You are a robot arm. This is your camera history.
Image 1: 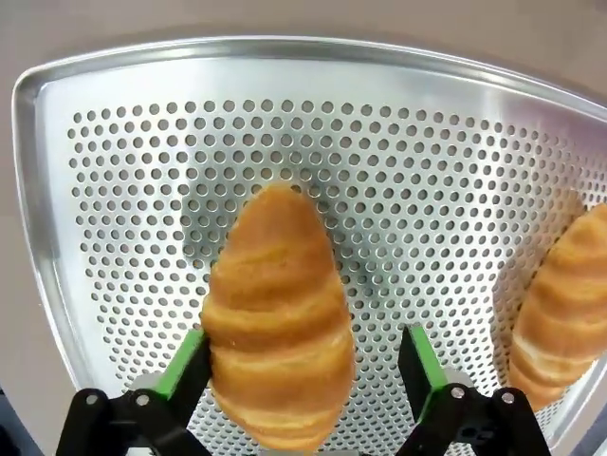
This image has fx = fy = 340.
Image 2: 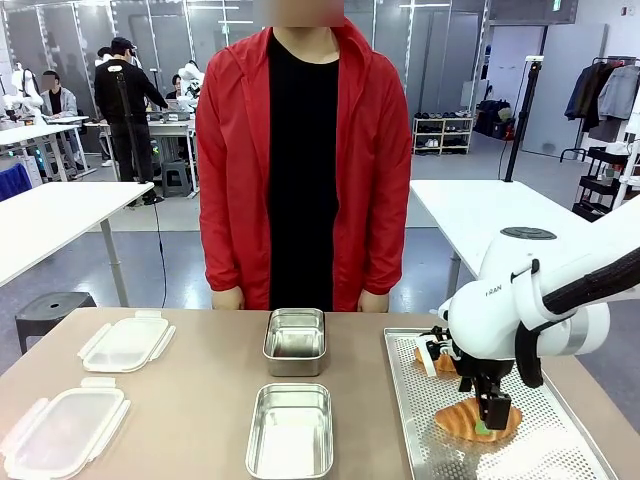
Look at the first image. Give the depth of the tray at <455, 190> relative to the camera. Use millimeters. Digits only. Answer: 147
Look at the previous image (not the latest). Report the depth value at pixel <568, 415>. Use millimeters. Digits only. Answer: 222
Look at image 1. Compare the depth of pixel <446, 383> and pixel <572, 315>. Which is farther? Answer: pixel <572, 315>
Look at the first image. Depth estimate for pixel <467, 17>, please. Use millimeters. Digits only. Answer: 122
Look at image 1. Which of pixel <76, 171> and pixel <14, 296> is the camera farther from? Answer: pixel <14, 296>
